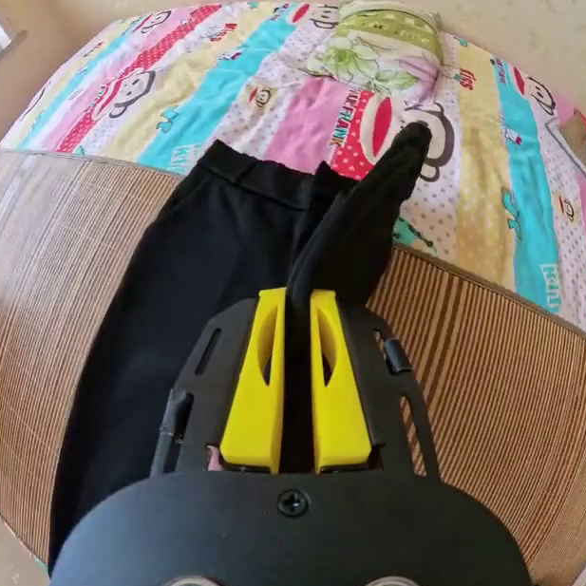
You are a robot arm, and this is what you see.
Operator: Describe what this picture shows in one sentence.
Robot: A gripper with yellow jaws is holding part of a pair of black pants laid out on a bed with a brown striped mat and a colorful cartoon-print cover.
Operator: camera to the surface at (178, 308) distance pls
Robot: I'd say 11.9 inches.
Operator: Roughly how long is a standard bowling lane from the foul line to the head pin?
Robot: It is about 60 feet, or a little over 18 meters.
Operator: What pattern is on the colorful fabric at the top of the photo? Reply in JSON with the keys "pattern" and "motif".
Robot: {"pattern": "multicolored stripes, some with polka dots", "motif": "cartoon monkey faces and lettering"}
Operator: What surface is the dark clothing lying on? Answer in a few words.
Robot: A brown striped mat on a bed
